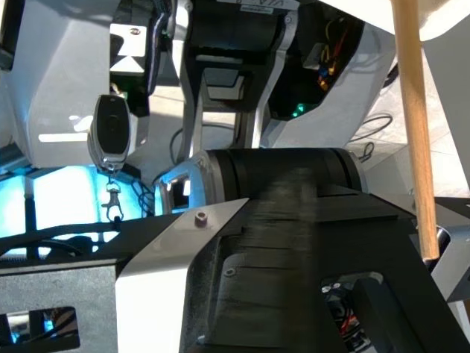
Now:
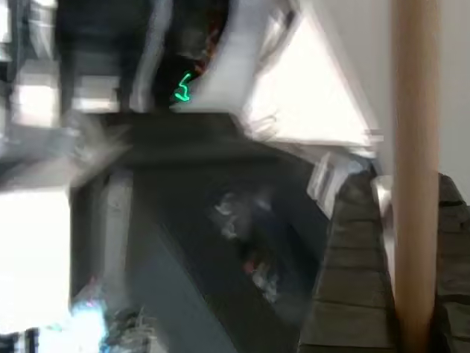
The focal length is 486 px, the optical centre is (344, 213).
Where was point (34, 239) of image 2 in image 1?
[155, 298]
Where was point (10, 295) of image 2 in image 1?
[129, 341]
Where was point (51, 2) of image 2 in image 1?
[185, 24]
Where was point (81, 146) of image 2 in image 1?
[204, 202]
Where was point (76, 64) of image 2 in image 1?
[205, 77]
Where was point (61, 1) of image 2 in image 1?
[197, 21]
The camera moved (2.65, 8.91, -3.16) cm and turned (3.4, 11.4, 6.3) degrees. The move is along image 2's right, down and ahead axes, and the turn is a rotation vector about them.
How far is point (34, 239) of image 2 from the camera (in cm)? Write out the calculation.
In image 1: (155, 298)
Lens distortion: small
Without the rotation = (155, 298) rotated by (-3.4, -11.4, -6.3) degrees = (43, 367)
Shift in y = 367 - 239 = 128 px
Pixels from centre = 367 - 213 = 154 px
Depth = (focal length × move down - pixels from centre × move ahead) / shift = (486 × 8.91 - 154 × (-3.16)) / 128 = (4330.26 - (-486.64)) / 128 = 4816.9 / 128 = 37.6 cm
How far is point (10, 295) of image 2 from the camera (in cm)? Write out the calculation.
In image 1: (129, 341)
Lens distortion: small
Without the rotation = (129, 341) rotated by (-3.4, -11.4, -6.3) degrees = (15, 422)
Shift in y = 422 - 295 = 127 px
Pixels from centre = 422 - 213 = 209 px
Depth = (focal length × move down - pixels from centre × move ahead) / shift = (486 × 8.91 - 209 × (-3.16)) / 127 = (4330.26 - (-660.44)) / 127 = 4990.7 / 127 = 39.3 cm
